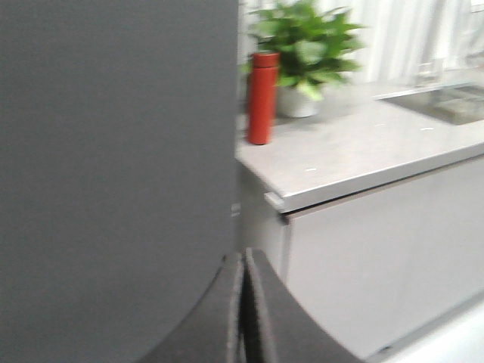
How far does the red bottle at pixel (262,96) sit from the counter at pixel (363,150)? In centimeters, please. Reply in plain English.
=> distance from the counter at pixel (363,150) to the red bottle at pixel (262,96) is roughly 30.0 centimeters
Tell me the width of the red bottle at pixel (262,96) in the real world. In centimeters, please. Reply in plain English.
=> Measured across, the red bottle at pixel (262,96) comes to 7.1 centimeters.
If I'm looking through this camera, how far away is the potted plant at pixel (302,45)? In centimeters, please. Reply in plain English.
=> From where the picture was taken, the potted plant at pixel (302,45) is about 96.9 centimeters away.
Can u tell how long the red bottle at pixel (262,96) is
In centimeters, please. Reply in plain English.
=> The longest measurement of the red bottle at pixel (262,96) is around 23.8 centimeters.
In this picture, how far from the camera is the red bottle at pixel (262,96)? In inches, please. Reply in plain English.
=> The estimated depth of the red bottle at pixel (262,96) from the camera is 35.9 inches.
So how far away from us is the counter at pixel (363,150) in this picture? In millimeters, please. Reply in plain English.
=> The camera sees the counter at pixel (363,150) at a depth of 966 millimeters.
